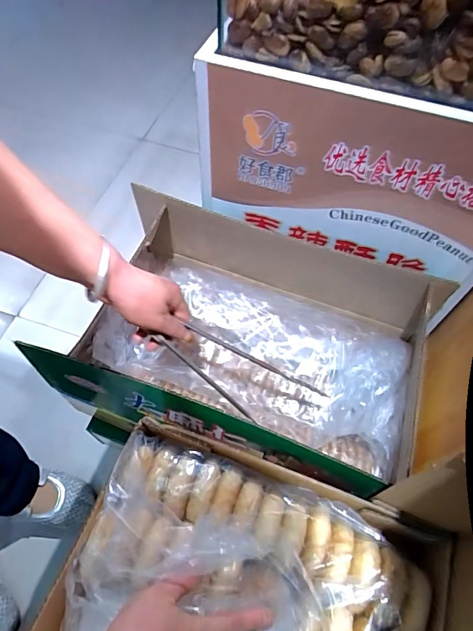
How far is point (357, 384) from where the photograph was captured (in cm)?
51.7

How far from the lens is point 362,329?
0.659m

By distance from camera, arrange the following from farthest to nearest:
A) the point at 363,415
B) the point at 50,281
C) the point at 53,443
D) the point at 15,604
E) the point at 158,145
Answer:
1. the point at 158,145
2. the point at 50,281
3. the point at 53,443
4. the point at 15,604
5. the point at 363,415

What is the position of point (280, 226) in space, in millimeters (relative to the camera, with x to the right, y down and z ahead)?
(64, -129, 586)

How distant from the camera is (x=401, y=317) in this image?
2.074ft

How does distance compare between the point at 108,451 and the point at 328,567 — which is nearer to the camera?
the point at 328,567

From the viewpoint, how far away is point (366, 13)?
1.210 ft

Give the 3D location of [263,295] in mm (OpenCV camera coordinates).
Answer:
(46, -34, 683)

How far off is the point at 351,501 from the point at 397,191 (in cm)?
35.2

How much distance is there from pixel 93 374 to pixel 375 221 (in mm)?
401

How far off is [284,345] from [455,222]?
283mm

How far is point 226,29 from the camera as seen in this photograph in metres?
0.422

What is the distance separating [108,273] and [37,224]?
77 mm

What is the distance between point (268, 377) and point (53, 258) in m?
0.363

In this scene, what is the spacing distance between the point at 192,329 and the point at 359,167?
0.274 meters

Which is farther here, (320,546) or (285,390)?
(285,390)

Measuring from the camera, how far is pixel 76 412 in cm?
95.7

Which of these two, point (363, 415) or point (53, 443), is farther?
point (53, 443)

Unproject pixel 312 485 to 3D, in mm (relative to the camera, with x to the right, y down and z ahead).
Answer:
(82, 182, 430)

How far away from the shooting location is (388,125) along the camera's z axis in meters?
0.414

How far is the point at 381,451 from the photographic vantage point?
532 millimetres

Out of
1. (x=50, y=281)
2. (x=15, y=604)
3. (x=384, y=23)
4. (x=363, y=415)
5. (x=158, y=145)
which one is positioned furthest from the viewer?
(x=158, y=145)

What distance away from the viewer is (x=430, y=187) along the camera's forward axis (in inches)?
17.97
